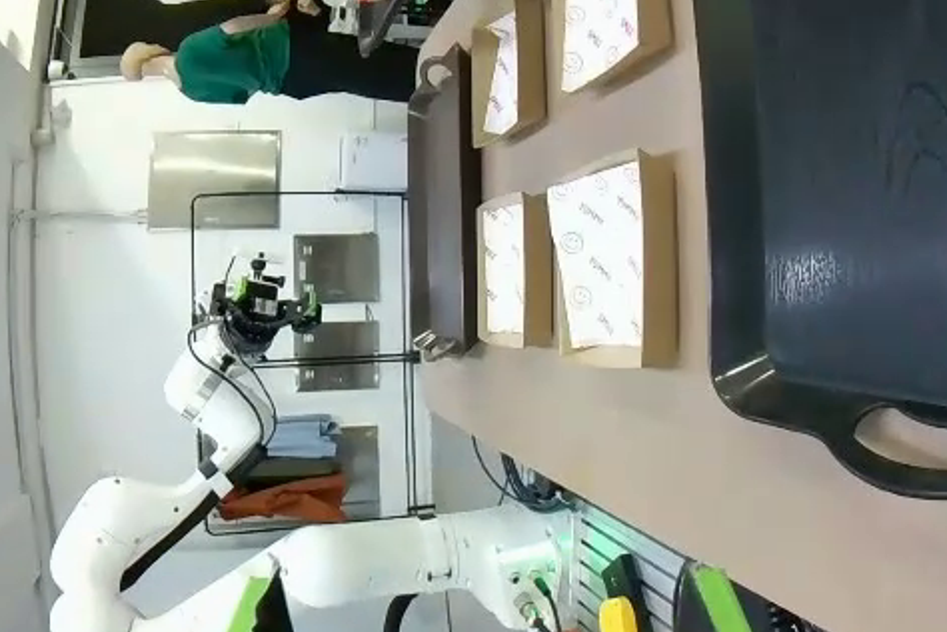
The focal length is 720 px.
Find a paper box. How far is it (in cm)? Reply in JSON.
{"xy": [614, 227], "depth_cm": 49.8}
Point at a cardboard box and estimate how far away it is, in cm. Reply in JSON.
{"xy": [508, 37], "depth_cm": 67.9}
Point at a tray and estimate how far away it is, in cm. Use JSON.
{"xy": [898, 43], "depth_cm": 25.6}
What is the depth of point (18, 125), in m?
3.399
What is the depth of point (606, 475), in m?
0.575
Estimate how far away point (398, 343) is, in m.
4.481
